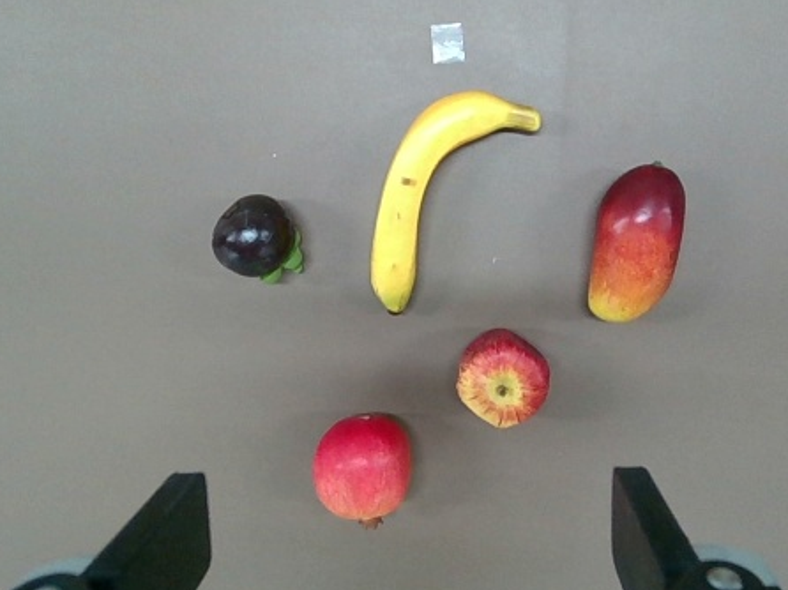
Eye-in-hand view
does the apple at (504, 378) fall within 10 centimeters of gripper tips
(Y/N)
N
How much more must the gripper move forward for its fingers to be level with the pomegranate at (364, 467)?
0.329 meters
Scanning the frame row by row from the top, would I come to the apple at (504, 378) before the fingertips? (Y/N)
Y
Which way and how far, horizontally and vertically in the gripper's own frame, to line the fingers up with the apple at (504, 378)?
right by 0.043 meters / down by 0.076 meters
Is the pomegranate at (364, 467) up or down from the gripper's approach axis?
down
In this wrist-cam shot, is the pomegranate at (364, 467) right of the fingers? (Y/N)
N
